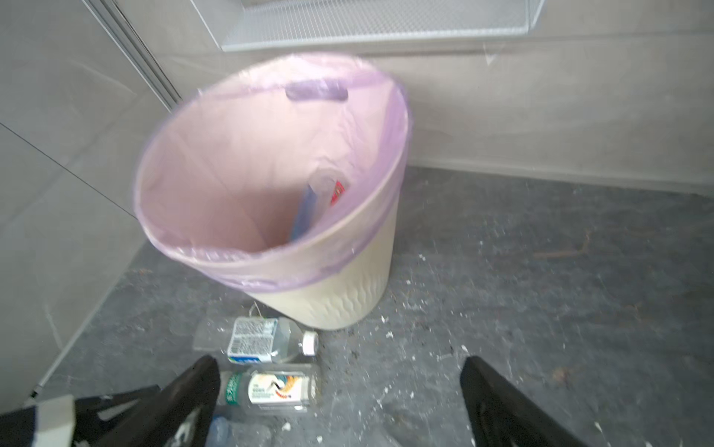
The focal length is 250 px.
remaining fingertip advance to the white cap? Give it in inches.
approximately 8.2 inches

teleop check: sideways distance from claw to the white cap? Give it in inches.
left 1.7 inches

